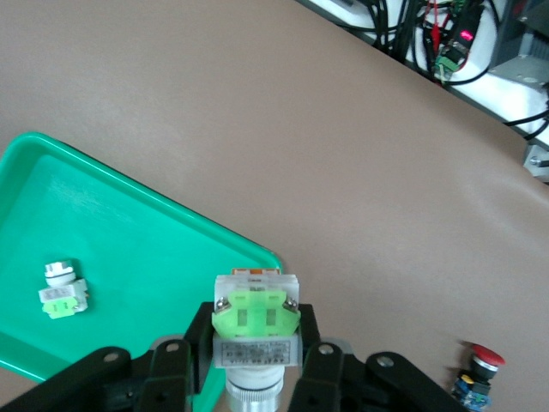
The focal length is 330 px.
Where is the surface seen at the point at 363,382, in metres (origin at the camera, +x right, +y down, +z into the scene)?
(0.028, 0.056, 0.107)

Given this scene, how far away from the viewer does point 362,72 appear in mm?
416

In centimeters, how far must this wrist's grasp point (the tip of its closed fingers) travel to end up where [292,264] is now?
25.8

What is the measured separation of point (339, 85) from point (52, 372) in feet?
1.58

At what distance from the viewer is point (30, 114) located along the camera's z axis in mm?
379

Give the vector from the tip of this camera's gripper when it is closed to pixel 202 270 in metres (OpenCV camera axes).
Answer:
(-0.082, 0.013, 0.243)

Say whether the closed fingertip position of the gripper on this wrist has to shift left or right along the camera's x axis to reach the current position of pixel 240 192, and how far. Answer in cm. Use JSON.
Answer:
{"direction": "left", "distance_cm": 3.5}

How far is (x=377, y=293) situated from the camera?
1.427 feet

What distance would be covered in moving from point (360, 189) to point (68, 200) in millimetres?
354

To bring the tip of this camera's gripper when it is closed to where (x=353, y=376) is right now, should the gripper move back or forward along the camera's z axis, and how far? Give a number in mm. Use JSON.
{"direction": "back", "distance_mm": 55}

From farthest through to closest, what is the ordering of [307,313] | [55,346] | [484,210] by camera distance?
1. [484,210]
2. [55,346]
3. [307,313]

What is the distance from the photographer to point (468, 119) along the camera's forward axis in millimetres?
431

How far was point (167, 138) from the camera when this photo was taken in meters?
0.40

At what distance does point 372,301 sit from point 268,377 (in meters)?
0.32

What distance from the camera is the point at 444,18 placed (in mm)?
416

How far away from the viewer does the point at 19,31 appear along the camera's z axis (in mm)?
373

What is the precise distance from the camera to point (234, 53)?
15.74 inches

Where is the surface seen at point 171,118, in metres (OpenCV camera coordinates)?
(-0.127, -0.108, 0.396)

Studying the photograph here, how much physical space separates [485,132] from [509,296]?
8.92 inches

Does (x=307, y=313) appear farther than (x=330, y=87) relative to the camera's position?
No

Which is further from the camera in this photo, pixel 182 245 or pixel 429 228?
pixel 429 228

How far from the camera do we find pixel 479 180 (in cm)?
43.9

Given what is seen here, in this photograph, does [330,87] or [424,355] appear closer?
[330,87]

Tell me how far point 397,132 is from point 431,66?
0.09 metres

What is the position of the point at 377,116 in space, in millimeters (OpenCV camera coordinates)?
(127, -119, 421)

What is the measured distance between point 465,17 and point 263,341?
46.2 cm

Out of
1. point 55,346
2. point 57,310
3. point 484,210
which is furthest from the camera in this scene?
point 484,210
